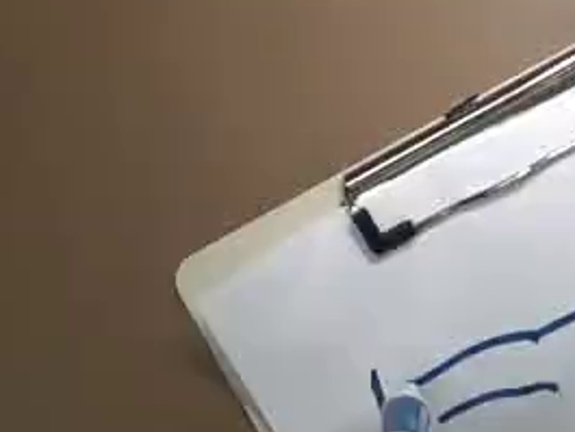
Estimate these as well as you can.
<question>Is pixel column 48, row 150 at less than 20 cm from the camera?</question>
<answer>no</answer>
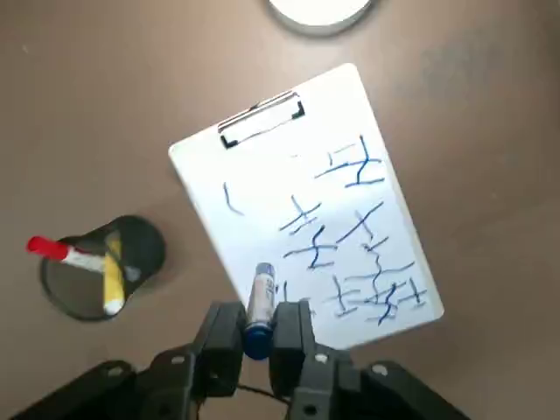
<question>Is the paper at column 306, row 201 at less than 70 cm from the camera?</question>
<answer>yes</answer>
